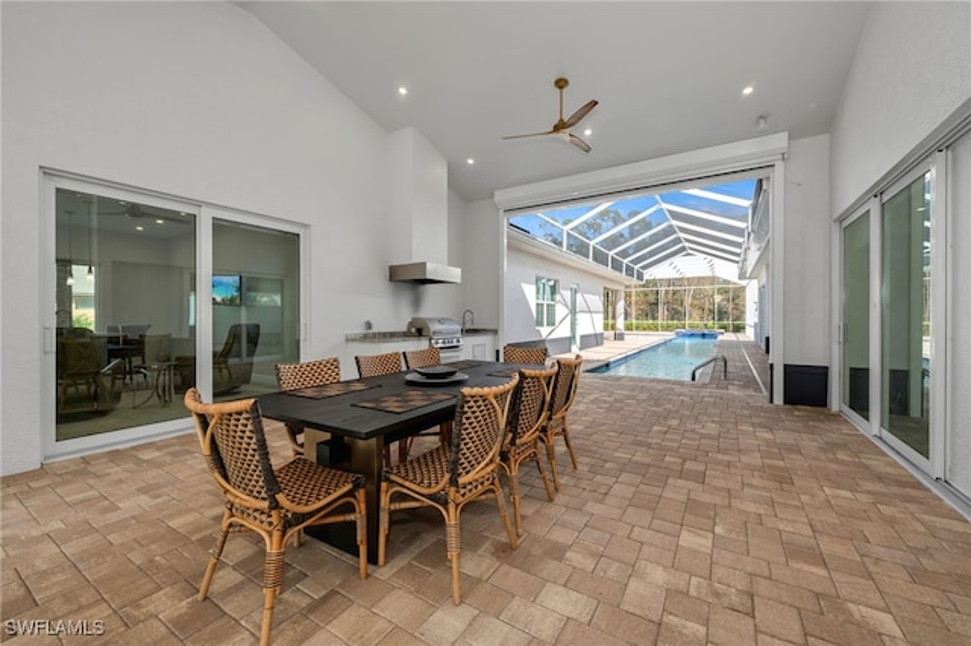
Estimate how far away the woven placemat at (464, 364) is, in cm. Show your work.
Opposite edges: (450, 366), (482, 361)
True span ~ 30.1 cm
Apparent span = sqrt((482 - 450)**2 + (366 - 361)**2) = 32 px
Focal length ~ 390 px
Distance from the camera = focal length * true span / apparent span = 390 * 30.1 / 32 = 366.8 cm
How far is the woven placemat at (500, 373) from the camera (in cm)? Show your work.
Opposite edges: (485, 374), (518, 374)
True span ~ 26.2 cm
Apparent span = 518 - 485 = 33 px
Distance from the camera = focal length * true span / apparent span = 390 * 26.2 / 33 = 309.6 cm
